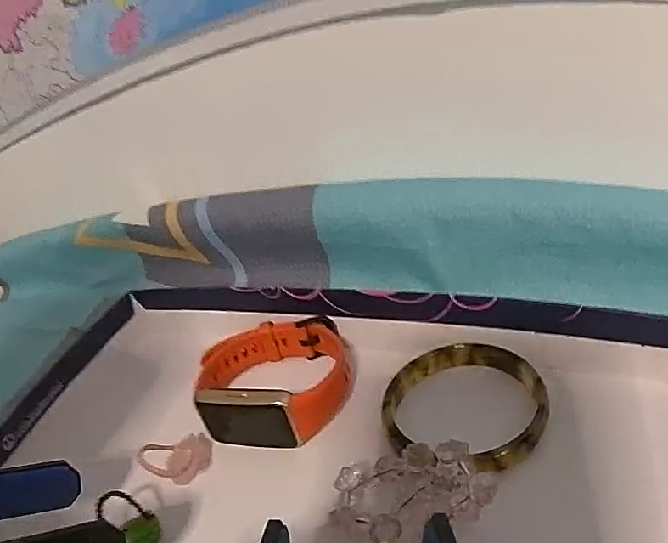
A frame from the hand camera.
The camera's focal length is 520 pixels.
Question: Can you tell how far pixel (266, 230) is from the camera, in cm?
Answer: Roughly 31.9 cm

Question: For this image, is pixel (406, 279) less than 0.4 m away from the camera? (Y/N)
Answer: Y

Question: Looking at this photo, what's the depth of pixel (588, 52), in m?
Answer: Roughly 0.207 m

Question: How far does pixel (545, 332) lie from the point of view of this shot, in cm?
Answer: Roughly 18.5 cm

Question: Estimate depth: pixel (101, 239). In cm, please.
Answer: Roughly 40.0 cm

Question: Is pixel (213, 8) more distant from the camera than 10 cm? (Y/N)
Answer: Y

